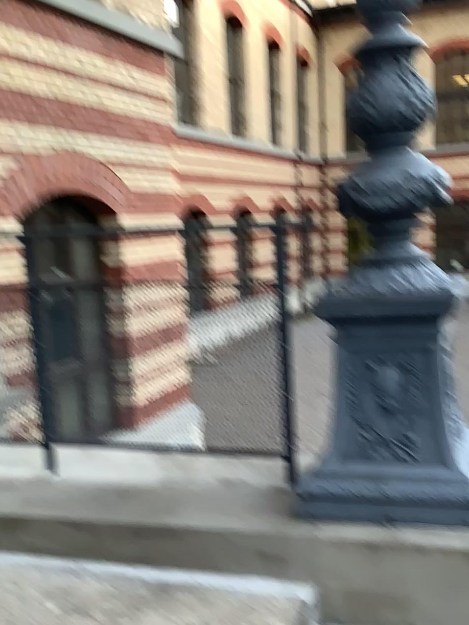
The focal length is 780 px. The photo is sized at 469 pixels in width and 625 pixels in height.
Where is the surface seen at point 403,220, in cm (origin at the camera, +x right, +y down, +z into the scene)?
(55, -30, 253)

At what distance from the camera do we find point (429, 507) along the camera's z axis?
7.96ft

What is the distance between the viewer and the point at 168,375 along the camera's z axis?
3084 mm

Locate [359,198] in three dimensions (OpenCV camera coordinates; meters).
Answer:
(0.40, -0.36, 2.51)

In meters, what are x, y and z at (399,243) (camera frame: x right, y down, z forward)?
(0.54, -0.23, 2.55)

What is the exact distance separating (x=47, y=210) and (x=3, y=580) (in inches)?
55.7

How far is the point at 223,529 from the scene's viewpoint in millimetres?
2590

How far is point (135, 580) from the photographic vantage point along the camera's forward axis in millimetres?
2533

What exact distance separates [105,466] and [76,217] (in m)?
1.02

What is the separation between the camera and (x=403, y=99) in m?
2.50

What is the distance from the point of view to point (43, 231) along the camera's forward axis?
3166mm

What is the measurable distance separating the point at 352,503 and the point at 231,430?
67 cm

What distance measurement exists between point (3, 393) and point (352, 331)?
1603 millimetres

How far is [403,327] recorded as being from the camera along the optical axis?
253 cm

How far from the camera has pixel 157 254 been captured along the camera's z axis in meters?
3.01

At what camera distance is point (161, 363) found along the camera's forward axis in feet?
10.1

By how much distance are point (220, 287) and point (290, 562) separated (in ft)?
3.38

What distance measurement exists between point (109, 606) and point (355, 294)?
1.25 m
